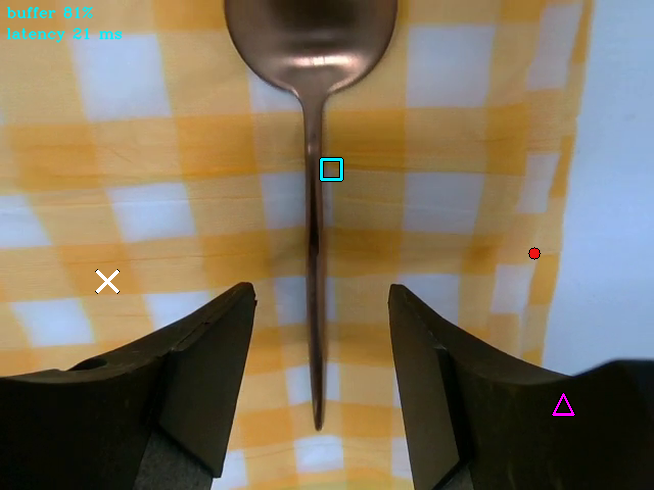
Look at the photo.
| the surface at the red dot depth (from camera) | 0.17 metres |
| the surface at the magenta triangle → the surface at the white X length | 0.16 metres |
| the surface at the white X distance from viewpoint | 0.16 metres |
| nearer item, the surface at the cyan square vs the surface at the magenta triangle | the surface at the magenta triangle |
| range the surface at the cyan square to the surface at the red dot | 0.09 metres |
